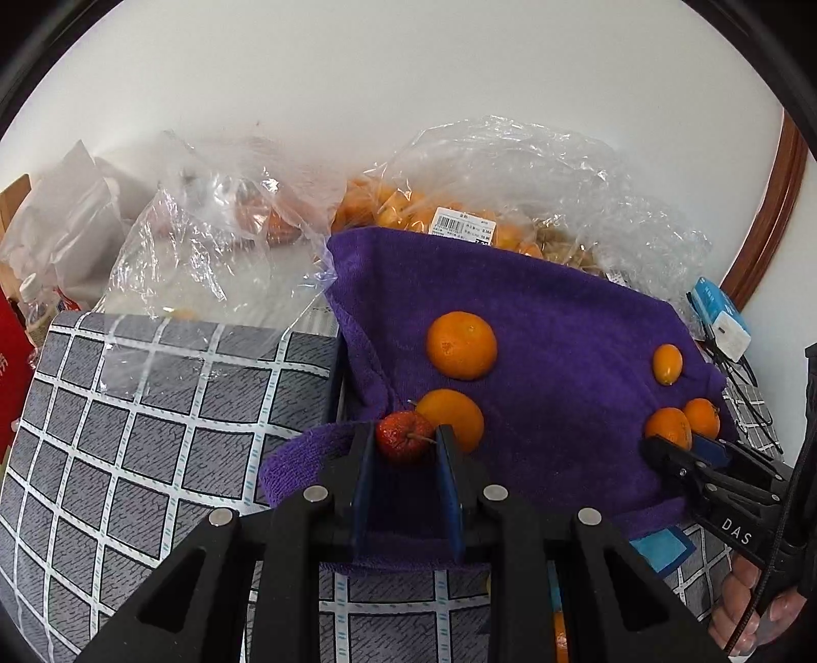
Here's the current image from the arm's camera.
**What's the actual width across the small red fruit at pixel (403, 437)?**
2.1 centimetres

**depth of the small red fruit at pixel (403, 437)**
11.1 centimetres

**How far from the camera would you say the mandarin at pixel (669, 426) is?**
14.5 centimetres

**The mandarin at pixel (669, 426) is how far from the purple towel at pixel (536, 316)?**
13.4 centimetres

